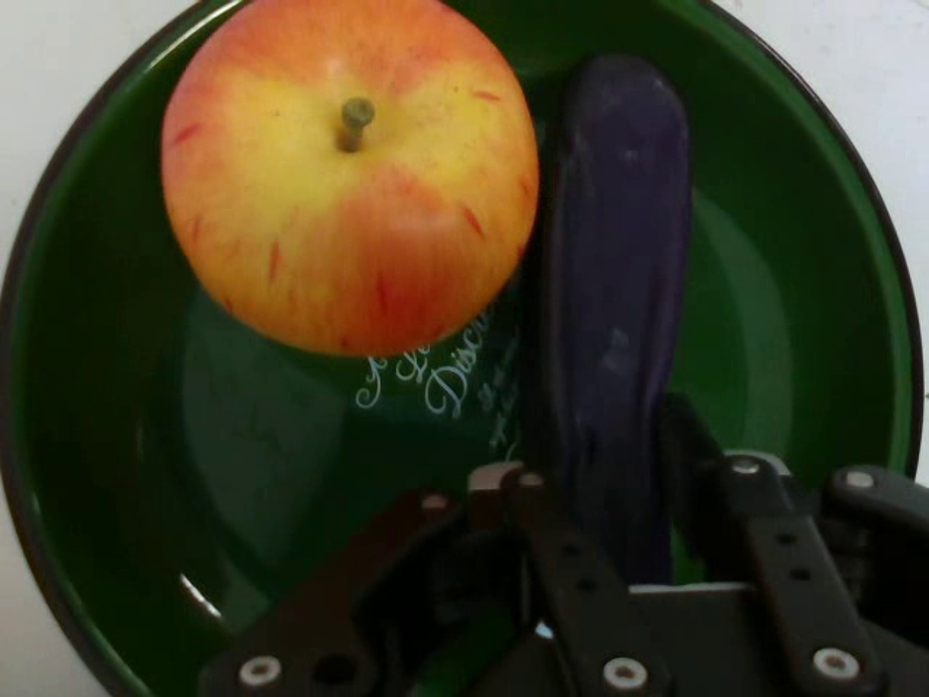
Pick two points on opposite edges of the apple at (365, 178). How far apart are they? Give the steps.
Actual size ≈ 7.8 cm
Opposite edges: (161, 178), (537, 178)
Size in the image = 537 - 161 = 376 px
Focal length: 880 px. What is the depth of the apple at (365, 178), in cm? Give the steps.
Distance = focal length * actual size / size in the image = 880 * 7.8 / 376 = 18.3 cm
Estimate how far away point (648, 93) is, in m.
0.206
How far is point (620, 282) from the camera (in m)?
0.199
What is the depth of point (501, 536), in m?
0.147
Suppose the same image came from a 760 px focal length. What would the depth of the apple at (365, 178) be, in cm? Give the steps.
Distance = focal length * actual size / size in the image = 760 * 7.8 / 376 = 15.8 cm
